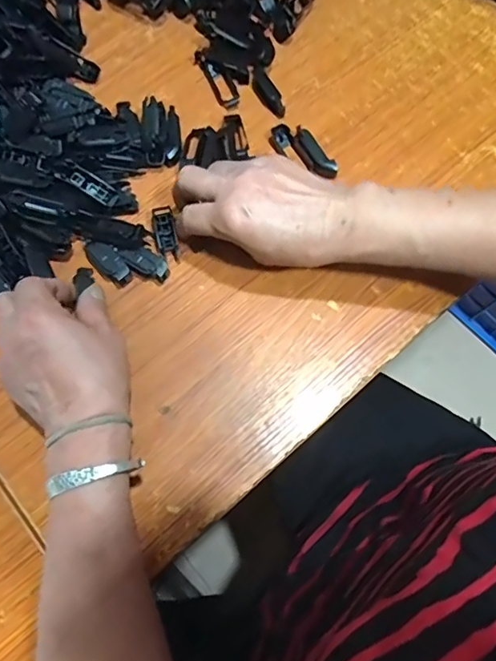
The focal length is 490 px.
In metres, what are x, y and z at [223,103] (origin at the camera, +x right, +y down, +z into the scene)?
(-0.023, -0.212, 0.460)

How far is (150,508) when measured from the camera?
0.36 m

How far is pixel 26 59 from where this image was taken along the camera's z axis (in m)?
0.43

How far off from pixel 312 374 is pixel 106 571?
197 millimetres

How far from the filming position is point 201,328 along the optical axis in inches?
15.81

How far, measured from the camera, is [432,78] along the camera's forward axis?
0.47m

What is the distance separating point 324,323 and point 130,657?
0.26m

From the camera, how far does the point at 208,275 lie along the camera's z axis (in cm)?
41.0

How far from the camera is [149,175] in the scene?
0.44 metres

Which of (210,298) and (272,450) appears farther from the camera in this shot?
(210,298)

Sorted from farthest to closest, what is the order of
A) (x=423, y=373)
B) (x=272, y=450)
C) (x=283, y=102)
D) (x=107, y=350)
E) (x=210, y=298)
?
(x=423, y=373) > (x=283, y=102) > (x=210, y=298) > (x=272, y=450) > (x=107, y=350)

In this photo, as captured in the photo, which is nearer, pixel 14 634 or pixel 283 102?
pixel 14 634

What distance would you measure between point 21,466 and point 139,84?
0.35 metres

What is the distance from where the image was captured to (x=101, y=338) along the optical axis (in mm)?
331

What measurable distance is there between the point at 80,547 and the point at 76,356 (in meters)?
0.11

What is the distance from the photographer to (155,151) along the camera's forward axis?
16.95 inches

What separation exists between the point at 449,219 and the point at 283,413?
0.18 meters

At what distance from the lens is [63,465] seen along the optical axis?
0.30 metres

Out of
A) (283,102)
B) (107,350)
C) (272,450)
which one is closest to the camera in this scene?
(107,350)

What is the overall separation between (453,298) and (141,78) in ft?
1.14

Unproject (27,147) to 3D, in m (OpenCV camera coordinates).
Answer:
(-0.179, -0.149, 0.400)

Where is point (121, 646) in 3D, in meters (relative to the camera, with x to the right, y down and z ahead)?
(-0.067, 0.168, 0.264)

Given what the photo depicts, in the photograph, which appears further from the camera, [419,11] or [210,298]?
[419,11]
